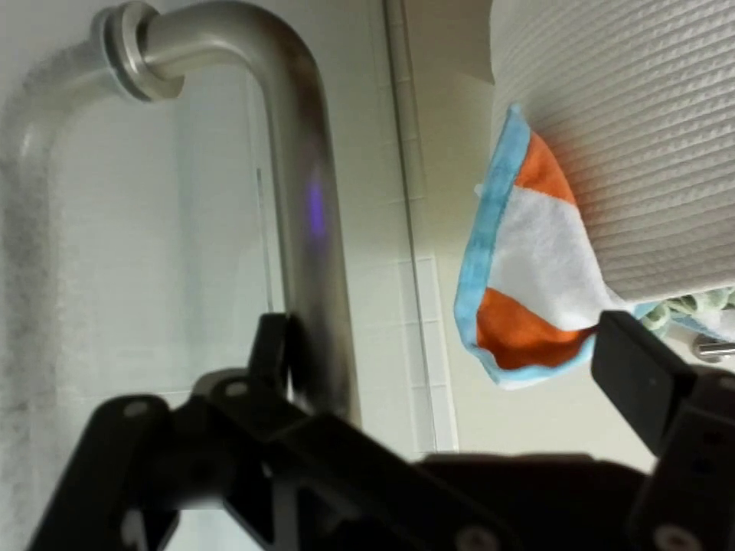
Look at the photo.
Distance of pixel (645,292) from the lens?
41 centimeters.

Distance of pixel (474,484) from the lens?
9 centimeters.

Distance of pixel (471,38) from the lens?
94 centimeters.

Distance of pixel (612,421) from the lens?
93 centimeters.

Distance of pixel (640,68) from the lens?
40 centimeters.

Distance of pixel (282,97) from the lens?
16 centimeters.

